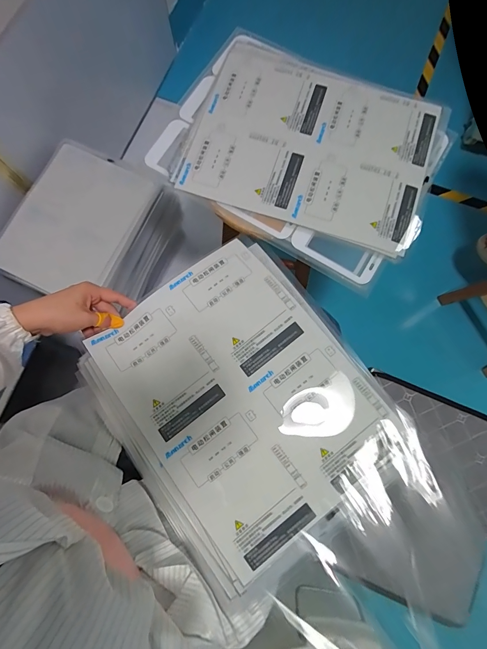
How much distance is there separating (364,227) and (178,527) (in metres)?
0.491

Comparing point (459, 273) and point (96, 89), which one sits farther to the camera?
point (96, 89)

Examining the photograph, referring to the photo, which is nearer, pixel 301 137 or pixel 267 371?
pixel 267 371

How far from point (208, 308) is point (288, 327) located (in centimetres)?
11.6

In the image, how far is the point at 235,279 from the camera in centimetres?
47.1

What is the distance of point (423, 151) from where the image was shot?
0.519 m

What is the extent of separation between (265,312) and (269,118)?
1.116 ft

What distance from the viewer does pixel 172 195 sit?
96.1 centimetres

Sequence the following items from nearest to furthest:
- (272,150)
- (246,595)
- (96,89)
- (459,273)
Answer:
1. (246,595)
2. (272,150)
3. (459,273)
4. (96,89)

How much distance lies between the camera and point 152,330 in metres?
0.469

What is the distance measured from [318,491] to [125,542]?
225mm

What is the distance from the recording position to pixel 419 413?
1.901 feet

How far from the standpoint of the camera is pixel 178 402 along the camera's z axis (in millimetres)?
442

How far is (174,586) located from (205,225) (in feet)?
3.212

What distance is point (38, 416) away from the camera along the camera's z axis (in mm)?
445

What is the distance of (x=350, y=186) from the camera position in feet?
1.672

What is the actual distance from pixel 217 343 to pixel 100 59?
4.715ft

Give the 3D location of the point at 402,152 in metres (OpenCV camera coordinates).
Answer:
(0.253, -0.274, 0.518)

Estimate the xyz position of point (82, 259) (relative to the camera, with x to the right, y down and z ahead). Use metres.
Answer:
(-0.418, -0.170, 0.845)

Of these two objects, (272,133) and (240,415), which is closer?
(240,415)

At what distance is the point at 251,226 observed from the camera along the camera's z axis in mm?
505

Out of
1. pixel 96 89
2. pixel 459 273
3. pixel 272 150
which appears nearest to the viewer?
pixel 272 150

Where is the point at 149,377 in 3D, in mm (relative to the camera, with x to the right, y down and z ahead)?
(-132, 75, 456)
